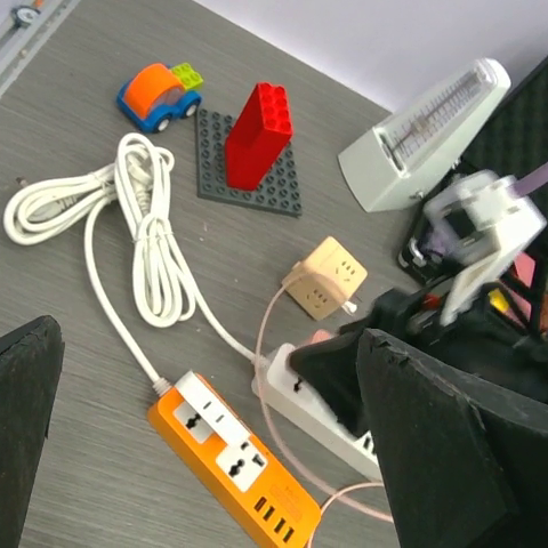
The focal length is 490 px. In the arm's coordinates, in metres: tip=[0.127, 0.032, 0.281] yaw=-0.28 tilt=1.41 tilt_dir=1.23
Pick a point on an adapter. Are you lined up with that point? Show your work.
Adapter: at (249, 480)
Going straight down, the gripper lands at: (77, 469)
Gap right in the picture ≈ 0.128 m
Gap up in the picture ≈ -0.005 m
Picture right, in the arm's axes = (cos(yaw), sin(yaw)) = (cos(-0.28), sin(-0.28)) = (0.961, -0.276)
Picture up, in the arm's axes = (-sin(yaw), cos(yaw)) = (0.276, 0.961)
Move = gap right × picture right + gap up × picture up = 0.128 × (0.961, -0.276) + (-0.005) × (0.276, 0.961) = (0.122, -0.040) m
Target = tip + move = (0.127, 0.032) + (0.122, -0.040) = (0.249, -0.008) m
Distance to move = √(0.122² + (-0.040)²) = 0.128 m
Lined up (within 0.02 m)? 0.128 ≥ 0.02, so no
